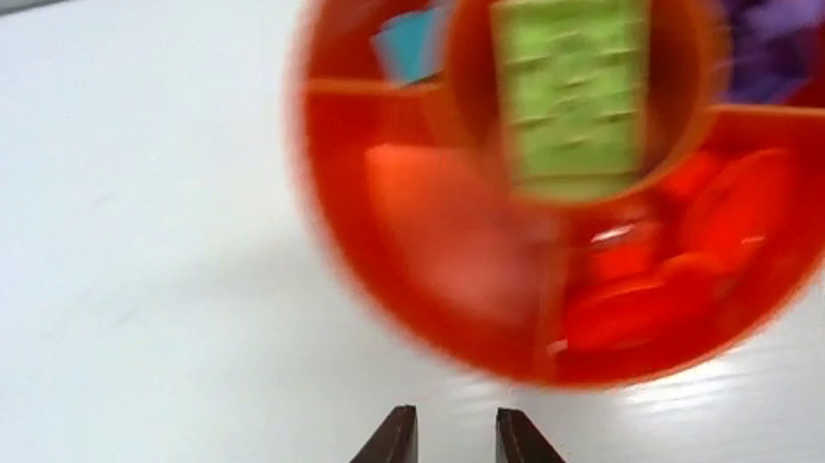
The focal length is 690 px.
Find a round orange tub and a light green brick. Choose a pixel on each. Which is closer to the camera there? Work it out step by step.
Round orange tub: at (623, 288), depth ≈ 19.8 cm
Light green brick: at (570, 47), depth ≈ 17.0 cm
Comparison: 17.0 < 19.8
Closer to the camera: light green brick
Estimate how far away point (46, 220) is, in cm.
29.9
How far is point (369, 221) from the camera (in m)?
0.223
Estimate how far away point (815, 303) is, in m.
0.252
